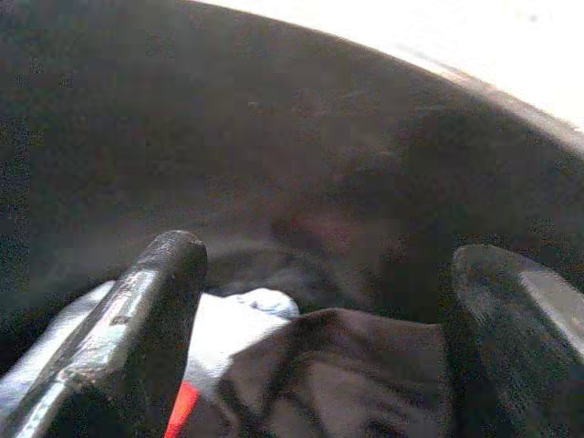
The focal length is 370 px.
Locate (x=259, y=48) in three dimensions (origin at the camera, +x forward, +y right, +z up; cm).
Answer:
(13.4, -1.5, 6.2)

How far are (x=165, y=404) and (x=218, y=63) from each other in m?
0.12

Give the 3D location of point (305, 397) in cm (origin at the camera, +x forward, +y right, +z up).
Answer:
(17.5, 0.3, -8.4)

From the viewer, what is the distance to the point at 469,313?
0.09 metres

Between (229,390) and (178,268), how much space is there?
125 mm

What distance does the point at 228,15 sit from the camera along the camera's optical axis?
12.8 cm

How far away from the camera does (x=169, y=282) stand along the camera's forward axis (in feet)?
0.24

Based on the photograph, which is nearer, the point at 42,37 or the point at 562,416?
the point at 562,416

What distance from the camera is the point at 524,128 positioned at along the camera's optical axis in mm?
107

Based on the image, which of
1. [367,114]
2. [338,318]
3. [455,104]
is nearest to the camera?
[455,104]

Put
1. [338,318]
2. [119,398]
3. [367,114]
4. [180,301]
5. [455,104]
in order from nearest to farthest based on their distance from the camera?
1. [119,398]
2. [180,301]
3. [455,104]
4. [367,114]
5. [338,318]

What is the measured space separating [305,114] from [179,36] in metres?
0.06

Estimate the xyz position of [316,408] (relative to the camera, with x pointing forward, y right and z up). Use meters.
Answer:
(0.169, 0.007, -0.087)

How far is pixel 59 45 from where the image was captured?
0.14 metres

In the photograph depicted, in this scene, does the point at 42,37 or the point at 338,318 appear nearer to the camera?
the point at 42,37

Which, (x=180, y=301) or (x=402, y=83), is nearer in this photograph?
(x=180, y=301)

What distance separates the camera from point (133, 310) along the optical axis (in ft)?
0.21

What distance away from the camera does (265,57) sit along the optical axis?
0.445 ft

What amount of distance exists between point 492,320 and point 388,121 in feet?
0.27

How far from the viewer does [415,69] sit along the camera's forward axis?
0.12m

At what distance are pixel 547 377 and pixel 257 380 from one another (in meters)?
0.14

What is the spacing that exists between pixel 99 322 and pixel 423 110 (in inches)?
4.40

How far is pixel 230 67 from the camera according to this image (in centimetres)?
14.2
